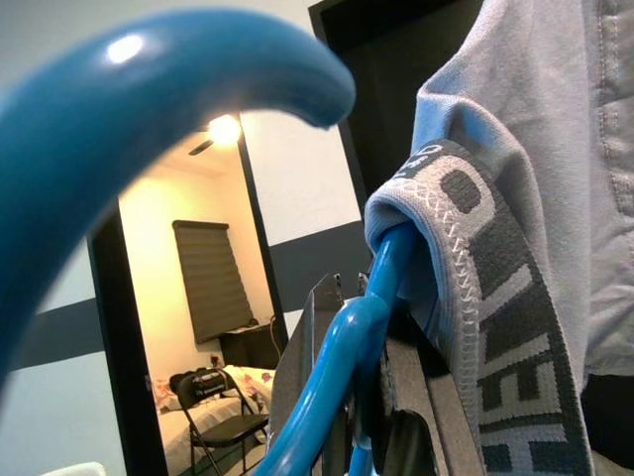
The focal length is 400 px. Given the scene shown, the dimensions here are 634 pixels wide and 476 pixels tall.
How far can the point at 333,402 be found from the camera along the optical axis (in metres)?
0.06

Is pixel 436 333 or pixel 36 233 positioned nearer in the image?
pixel 36 233

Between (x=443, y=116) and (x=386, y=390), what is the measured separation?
3.23 inches

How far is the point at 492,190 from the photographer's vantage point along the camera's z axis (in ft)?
0.31

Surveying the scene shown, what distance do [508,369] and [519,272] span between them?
0.077 ft

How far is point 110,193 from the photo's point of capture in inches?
2.73

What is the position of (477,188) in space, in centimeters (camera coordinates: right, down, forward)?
(3.7, -1.0, 9.3)

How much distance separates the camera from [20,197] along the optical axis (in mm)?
59

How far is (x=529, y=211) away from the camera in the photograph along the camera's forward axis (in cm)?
11.9

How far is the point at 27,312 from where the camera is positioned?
0.07m

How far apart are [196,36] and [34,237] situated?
4.1 centimetres

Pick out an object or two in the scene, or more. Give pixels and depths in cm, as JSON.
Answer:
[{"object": "hook", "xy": [149, 89], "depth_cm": 6.2}]

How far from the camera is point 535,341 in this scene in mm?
93

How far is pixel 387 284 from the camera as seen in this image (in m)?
0.08

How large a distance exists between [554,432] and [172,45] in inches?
4.48

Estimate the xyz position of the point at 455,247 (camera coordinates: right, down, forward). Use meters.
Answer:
(0.029, 0.003, 0.085)

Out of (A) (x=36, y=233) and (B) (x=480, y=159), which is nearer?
(A) (x=36, y=233)

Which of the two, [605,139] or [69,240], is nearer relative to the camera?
[69,240]
